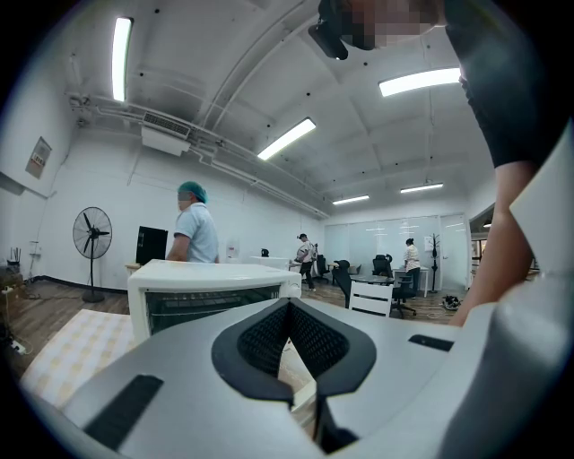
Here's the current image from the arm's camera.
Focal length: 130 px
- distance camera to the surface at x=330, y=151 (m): 3.08
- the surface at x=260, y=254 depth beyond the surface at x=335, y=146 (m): 0.78
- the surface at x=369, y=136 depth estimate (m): 2.39
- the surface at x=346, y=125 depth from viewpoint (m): 2.25
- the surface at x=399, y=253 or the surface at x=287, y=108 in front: surface at x=287, y=108
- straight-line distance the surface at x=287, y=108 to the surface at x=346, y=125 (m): 1.25
